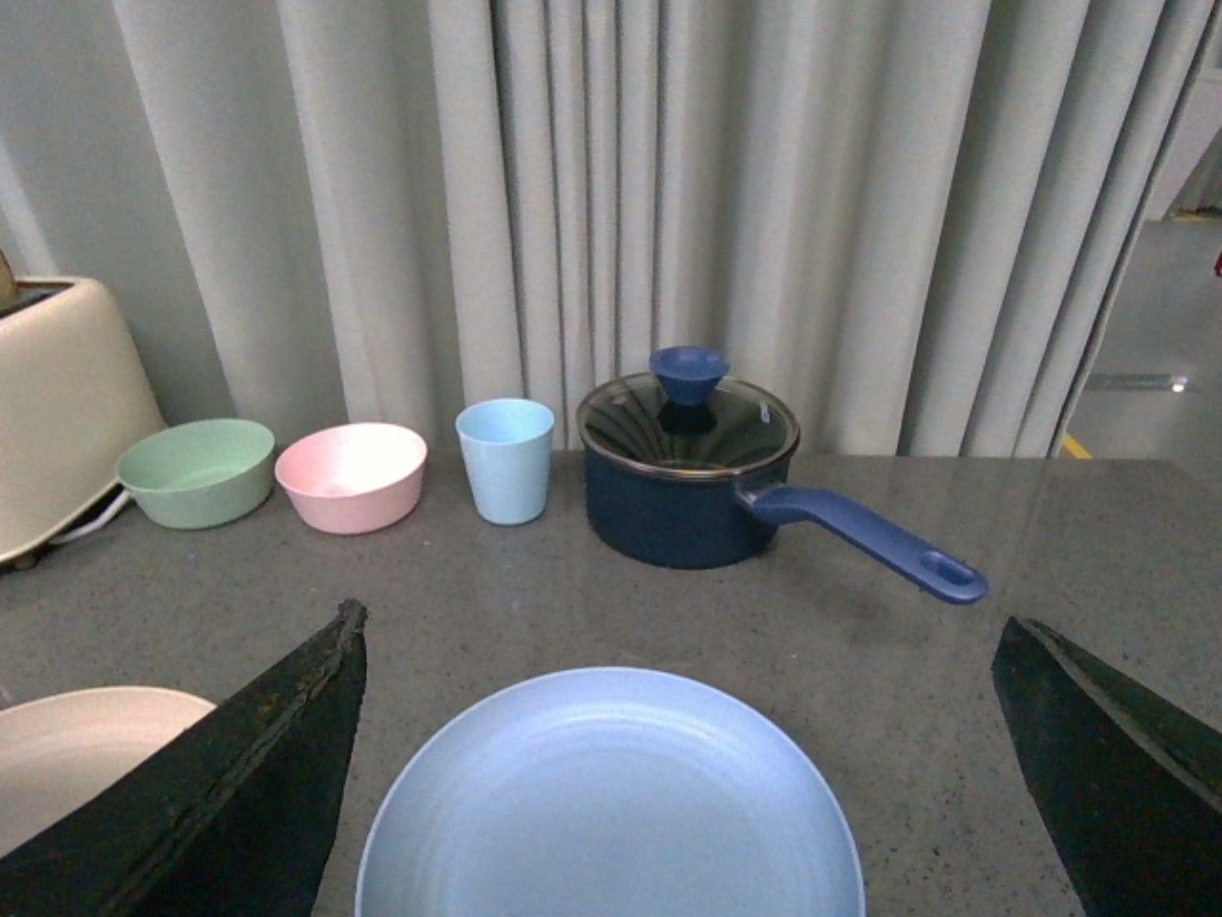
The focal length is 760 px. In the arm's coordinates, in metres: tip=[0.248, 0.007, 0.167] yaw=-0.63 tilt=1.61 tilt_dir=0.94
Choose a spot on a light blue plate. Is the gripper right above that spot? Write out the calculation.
Light blue plate: pixel (611, 803)
Spot straight below the gripper: below the picture
Gap right in the picture ≈ -0.016 m
Gap up in the picture ≈ 0.183 m
Picture right, in the arm's axes = (cos(yaw), sin(yaw)) = (cos(-0.63), sin(-0.63)) = (0.808, -0.589)
Picture up, in the arm's axes = (-sin(yaw), cos(yaw)) = (0.589, 0.808)
Move = gap right × picture right + gap up × picture up = -0.016 × (0.808, -0.589) + 0.183 × (0.589, 0.808) = (0.095, 0.157) m
Goal = tip + move = (0.248, 0.007) + (0.095, 0.157) = (0.343, 0.164) m
Length of the move = √(0.095² + 0.157²) = 0.184 m
Lined up (within 0.02 m)? 0.184 ≥ 0.02, so no
